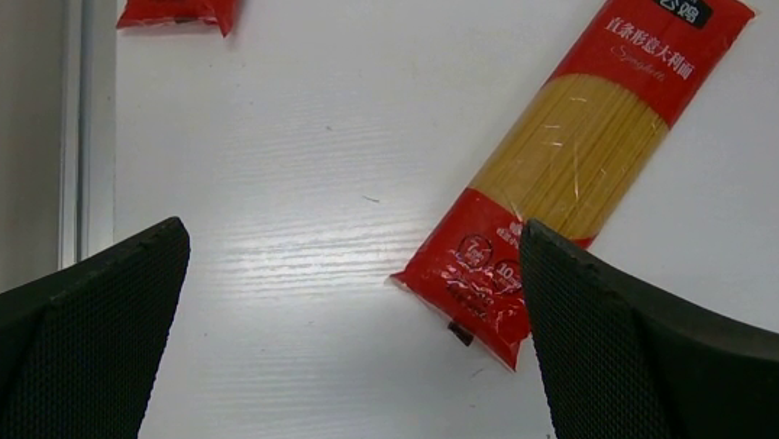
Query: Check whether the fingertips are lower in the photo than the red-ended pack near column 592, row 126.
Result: yes
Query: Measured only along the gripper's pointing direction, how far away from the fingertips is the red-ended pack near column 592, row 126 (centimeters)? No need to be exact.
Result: 16 centimeters
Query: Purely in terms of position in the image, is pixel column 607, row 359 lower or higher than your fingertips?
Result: lower
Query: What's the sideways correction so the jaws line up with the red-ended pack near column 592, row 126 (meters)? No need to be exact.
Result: right: 0.14 meters
